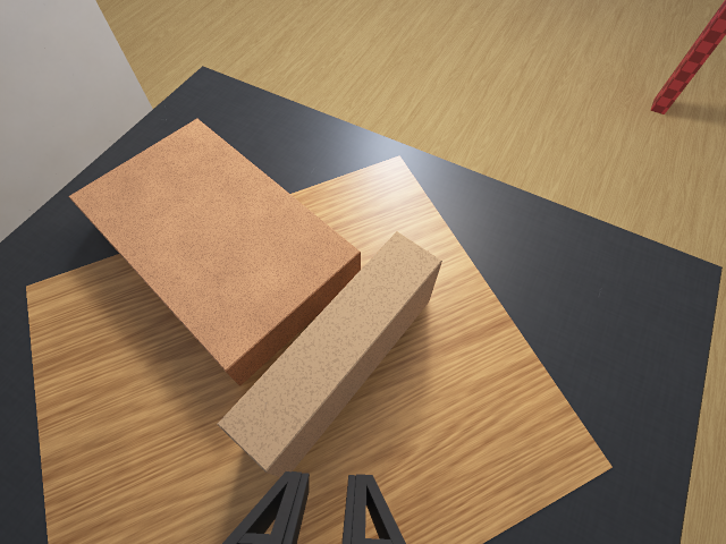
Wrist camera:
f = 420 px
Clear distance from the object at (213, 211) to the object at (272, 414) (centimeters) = 2.1
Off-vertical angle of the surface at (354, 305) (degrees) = 90
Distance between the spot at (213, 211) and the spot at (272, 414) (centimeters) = 18.8
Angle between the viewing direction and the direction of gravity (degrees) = 29
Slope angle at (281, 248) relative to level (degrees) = 0
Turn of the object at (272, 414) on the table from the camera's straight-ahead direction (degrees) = 39
